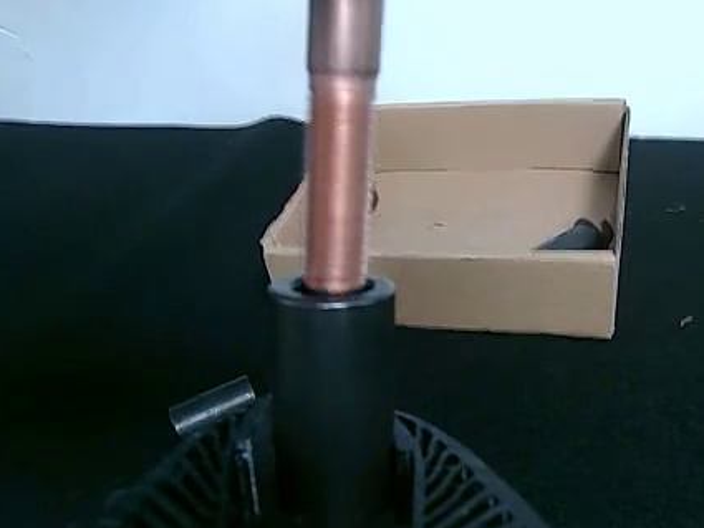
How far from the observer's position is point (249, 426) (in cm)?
11.5

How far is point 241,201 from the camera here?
47.2 centimetres

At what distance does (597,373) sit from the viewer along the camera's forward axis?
307 mm

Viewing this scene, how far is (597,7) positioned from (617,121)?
0.232 ft

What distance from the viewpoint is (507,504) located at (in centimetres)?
10.0

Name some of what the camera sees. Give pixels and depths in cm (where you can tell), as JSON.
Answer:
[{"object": "upright black sleeve", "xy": [325, 391], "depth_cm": 11.1}, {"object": "bolt shank", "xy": [342, 136]}]

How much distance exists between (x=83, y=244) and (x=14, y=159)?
0.619ft

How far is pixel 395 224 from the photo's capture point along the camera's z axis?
416mm

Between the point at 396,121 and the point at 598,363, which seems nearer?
the point at 598,363

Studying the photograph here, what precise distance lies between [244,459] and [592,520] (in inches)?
7.03

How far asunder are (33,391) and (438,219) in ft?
0.730

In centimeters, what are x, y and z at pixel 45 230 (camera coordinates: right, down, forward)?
(-19.7, -2.1, 48.6)

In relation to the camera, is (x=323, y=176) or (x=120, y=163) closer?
(x=323, y=176)

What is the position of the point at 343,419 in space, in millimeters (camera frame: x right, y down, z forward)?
(-1, 23, 112)

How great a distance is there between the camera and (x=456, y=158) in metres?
0.447

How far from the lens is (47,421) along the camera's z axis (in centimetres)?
33.3

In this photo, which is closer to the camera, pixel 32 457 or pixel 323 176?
pixel 323 176

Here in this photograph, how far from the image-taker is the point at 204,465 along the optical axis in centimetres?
10.6
